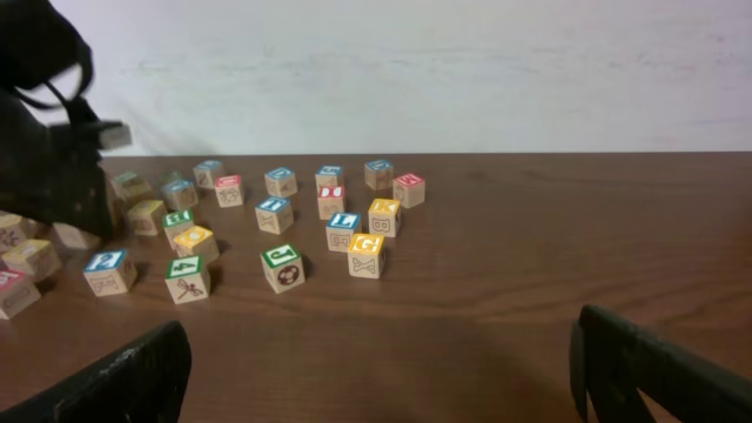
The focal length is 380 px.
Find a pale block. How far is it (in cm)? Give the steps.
Position in the image: (111, 274)
Edge pixels: (107, 251), (113, 294)
Size in the image = √((113 − 107)² + (294 − 251)²) = 43 px
Physical size ≈ 4.1 cm
Distance from the camera = focal length × physical size / size in the image = 380 × 4.1 / 43 = 36.2 cm
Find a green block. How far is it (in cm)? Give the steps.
Position in the image: (286, 253)
Edge pixels: (266, 260), (296, 250)
Size in the image = √((296 − 266)² + (260 − 250)²) = 32 px
Physical size ≈ 2.8 cm
Distance from the camera = focal length × physical size / size in the image = 380 × 2.8 / 32 = 33.2 cm
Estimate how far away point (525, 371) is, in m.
0.270
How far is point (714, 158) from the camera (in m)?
0.554
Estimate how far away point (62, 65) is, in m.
0.300
